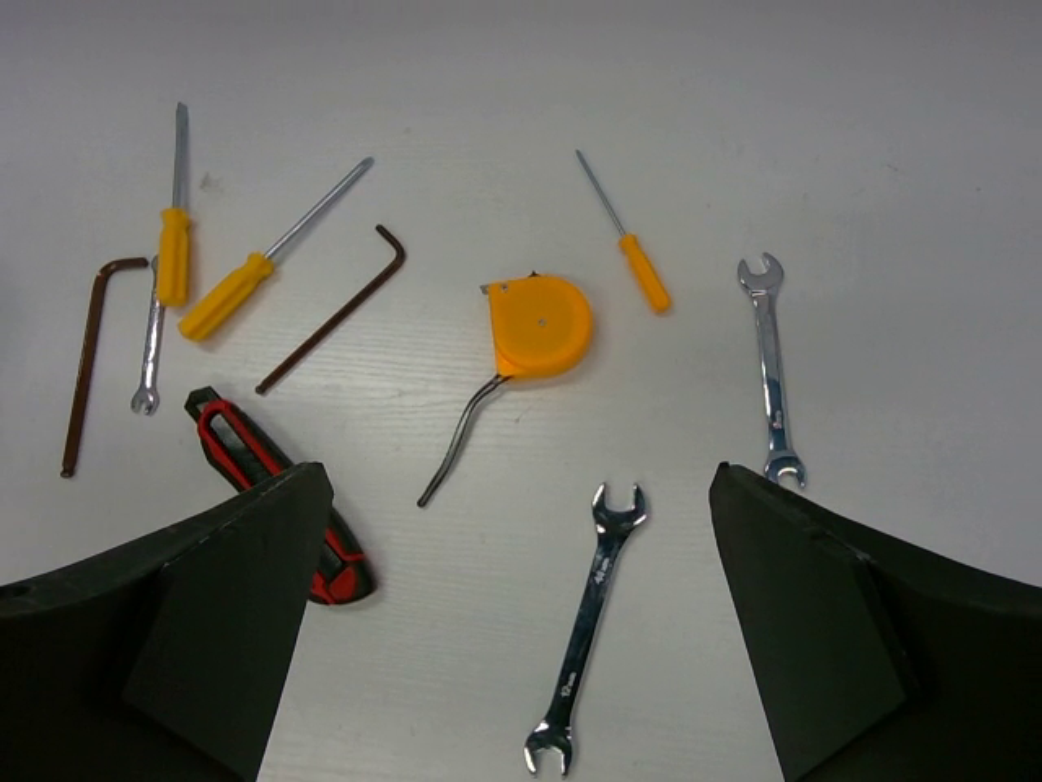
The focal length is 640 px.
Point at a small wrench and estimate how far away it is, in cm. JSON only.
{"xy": [551, 733], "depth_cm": 31.2}
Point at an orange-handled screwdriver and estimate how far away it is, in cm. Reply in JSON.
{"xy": [240, 284], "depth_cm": 39.3}
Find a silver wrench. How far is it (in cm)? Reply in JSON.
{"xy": [147, 398], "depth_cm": 39.3}
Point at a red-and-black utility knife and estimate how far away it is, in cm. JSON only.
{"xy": [240, 452], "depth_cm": 35.9}
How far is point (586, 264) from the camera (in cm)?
38.0
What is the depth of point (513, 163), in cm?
40.5
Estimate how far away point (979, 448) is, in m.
0.32
